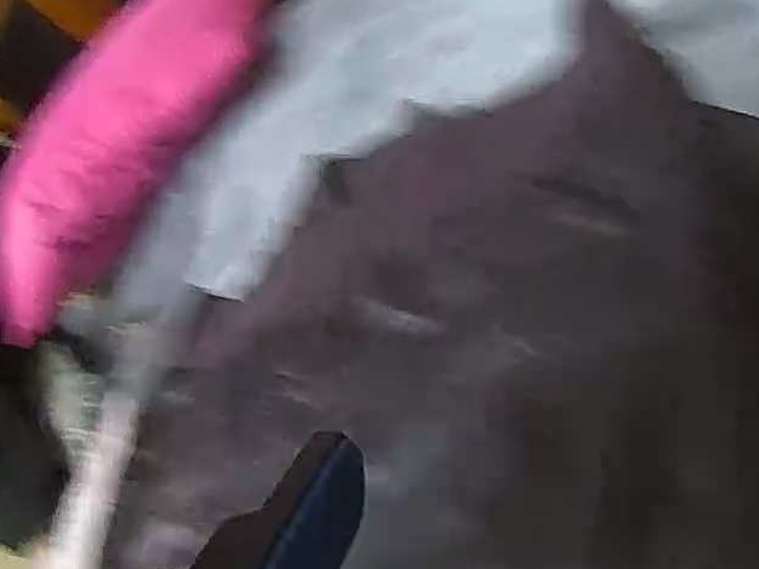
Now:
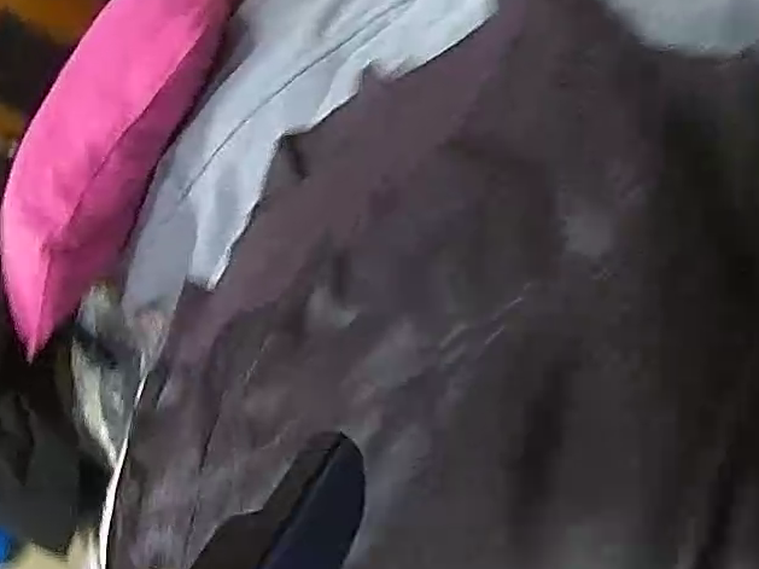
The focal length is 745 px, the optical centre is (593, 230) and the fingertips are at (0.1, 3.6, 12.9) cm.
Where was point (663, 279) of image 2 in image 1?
[693, 309]
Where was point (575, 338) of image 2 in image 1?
[601, 355]
